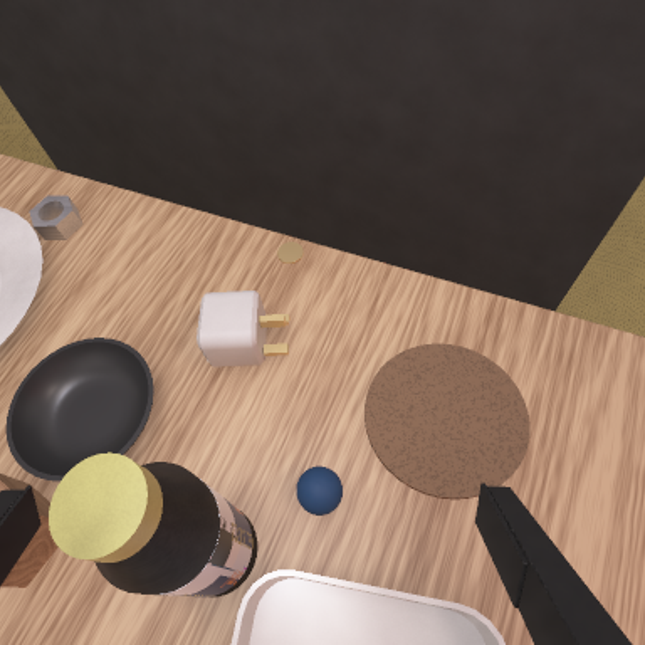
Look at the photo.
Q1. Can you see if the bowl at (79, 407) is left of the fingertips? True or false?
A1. true

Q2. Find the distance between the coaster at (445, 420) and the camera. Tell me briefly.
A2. Looks like 28.0 centimeters.

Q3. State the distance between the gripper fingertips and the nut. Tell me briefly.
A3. About 33.9 centimeters straight-line.

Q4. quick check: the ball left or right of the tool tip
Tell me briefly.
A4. Right!

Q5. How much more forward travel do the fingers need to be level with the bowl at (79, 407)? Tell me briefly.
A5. Roughly 17.9 centimeters.

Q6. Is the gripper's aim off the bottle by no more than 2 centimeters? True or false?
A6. false

